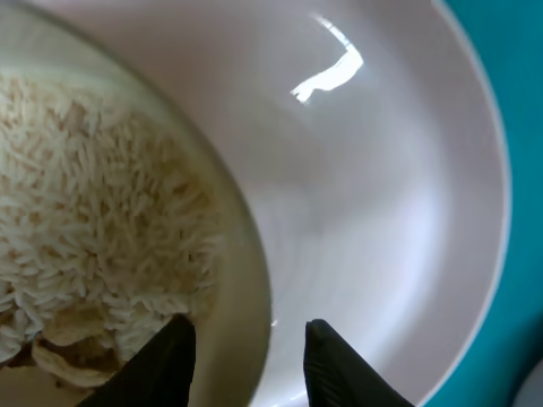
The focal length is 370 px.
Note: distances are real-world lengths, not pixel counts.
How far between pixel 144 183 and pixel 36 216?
0.031m

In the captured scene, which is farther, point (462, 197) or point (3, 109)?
point (462, 197)

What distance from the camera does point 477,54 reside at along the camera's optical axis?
0.111m

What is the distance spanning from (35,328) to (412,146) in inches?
4.80

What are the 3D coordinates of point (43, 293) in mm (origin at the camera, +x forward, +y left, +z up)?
(99, 64, -25)

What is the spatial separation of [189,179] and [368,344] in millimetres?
86

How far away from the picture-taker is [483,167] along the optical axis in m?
0.121

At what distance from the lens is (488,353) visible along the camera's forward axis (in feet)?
0.488

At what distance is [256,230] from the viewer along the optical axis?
0.375 feet

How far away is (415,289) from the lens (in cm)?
12.9

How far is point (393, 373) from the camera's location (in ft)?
0.445

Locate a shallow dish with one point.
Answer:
(250, 284)

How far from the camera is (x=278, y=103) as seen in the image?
10.7 cm

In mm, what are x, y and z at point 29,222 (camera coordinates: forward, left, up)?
(99, 68, -5)

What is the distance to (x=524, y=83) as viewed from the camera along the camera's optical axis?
116mm

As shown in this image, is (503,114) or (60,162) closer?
(60,162)

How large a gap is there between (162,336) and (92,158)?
0.172 ft

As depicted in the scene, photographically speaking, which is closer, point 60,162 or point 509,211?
point 60,162
